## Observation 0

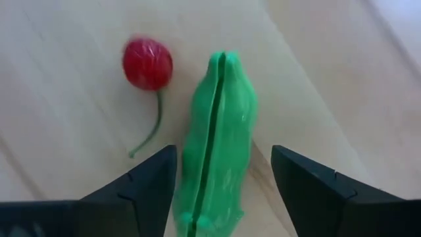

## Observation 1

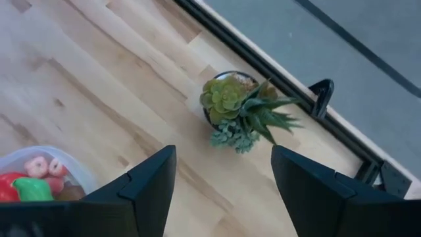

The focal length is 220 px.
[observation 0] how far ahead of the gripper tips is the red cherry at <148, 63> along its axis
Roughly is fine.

1 cm

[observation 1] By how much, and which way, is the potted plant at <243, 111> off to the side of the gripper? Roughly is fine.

right 4 cm

